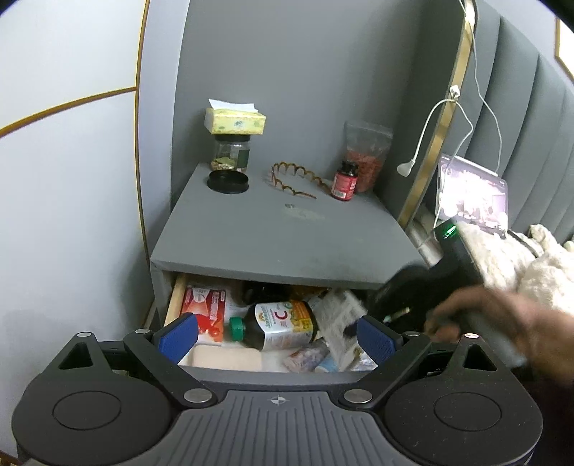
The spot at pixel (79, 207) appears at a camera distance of 31 centimetres.
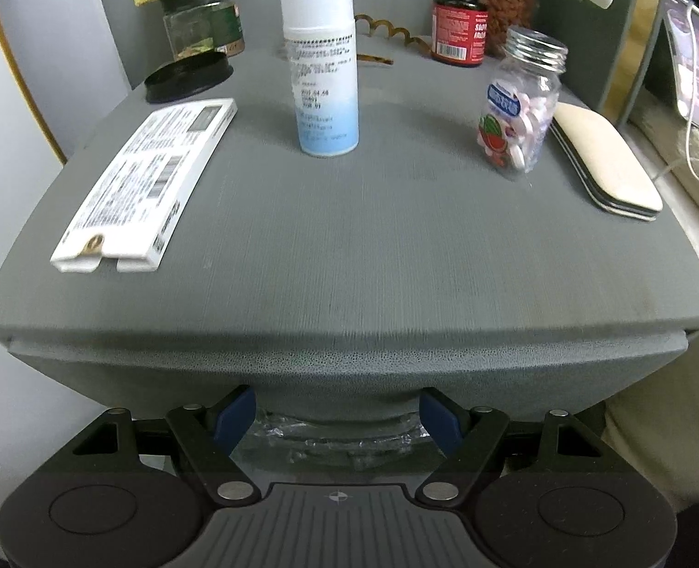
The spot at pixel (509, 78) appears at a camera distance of 15 centimetres.
